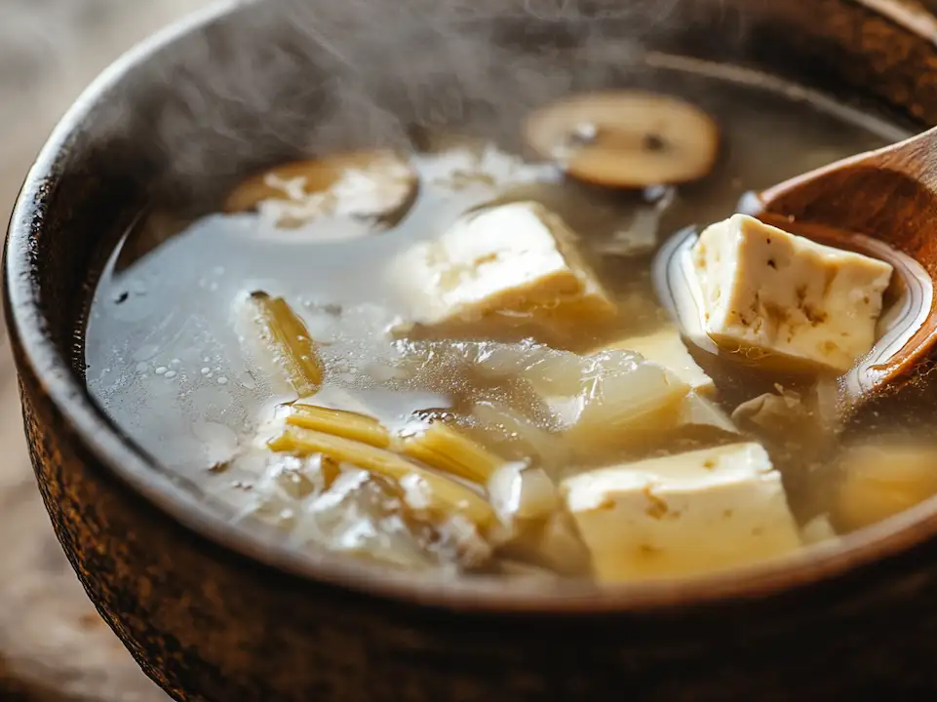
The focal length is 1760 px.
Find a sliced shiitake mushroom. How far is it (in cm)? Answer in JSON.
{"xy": [329, 190], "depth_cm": 26.6}
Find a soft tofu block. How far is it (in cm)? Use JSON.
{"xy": [683, 515], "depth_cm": 20.5}
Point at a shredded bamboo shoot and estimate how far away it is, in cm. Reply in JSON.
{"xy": [390, 468], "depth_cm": 21.4}
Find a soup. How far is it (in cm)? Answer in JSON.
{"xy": [534, 354], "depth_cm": 23.6}
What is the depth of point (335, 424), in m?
0.22
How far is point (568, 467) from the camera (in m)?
0.22
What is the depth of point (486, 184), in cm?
27.2
